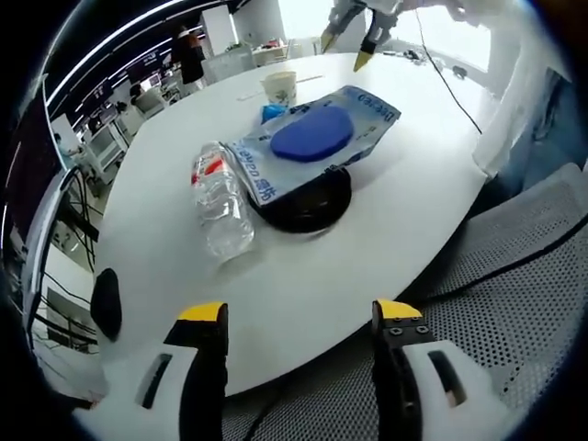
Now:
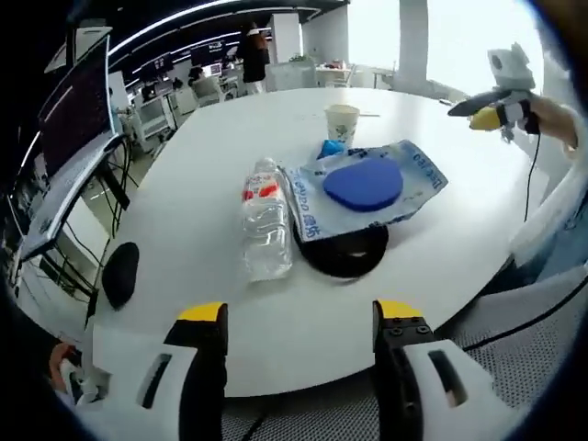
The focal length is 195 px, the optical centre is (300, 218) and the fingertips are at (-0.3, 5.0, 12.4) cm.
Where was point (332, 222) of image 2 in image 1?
[285, 179]
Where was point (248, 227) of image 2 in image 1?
[204, 211]
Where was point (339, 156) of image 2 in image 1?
[281, 117]
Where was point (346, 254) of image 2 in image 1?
[310, 209]
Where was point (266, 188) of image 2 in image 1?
[212, 165]
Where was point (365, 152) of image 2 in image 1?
[307, 107]
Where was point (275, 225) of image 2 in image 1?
[226, 197]
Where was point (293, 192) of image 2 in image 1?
[239, 162]
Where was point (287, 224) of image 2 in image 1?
[240, 194]
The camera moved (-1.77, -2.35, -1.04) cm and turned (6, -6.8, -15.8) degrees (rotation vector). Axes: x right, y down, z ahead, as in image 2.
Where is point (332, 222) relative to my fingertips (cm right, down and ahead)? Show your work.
In image 1: (285, 179)
Lens distortion: small
With the camera's turn undone = (285, 179) rotated by (-6, 6.8, 15.8) degrees = (316, 200)
Disparity in y = 200 − 222 = -22 px
Pixels from centre = 200 − 218 = -18 px
Depth = (focal length × move down − pixels from centre × move ahead) / disparity = (195 × (-2.35) − (-18) × (-1.04)) / (-22) = (-458.25 − 18.72) / (-22) = -476.97 / (-22) = 21.7 cm
Right of the camera = (x − centre x) × depth / focal length = (332 − 300) × 21.7 / 195 = 3.6 cm
Down from the camera = (y − centre y) × depth / focal length = (222 − 218) × 21.7 / 195 = 0.4 cm
From the fingertips = (right, down, depth) − fingertips = (3.6, 0.4, 21.7) − (-0.3, 5.0, 12.4) = (3.9, -4.6, 9.3) cm
Between the fingers? no
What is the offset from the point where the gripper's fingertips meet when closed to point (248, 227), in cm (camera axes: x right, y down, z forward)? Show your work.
In image 1: (204, 211)
Lens distortion: too large to triangulate
Depth by eye ≈ 18.8 cm
Right of the camera ≈ -5.2 cm
Down from the camera ≈ 0.9 cm
From the fingertips = (right, down, depth) − fingertips = (-5.2, 0.9, 18.8) − (-0.3, 5.0, 12.4) = (-4.9, -4.1, 6.4) cm
Between the fingers? no
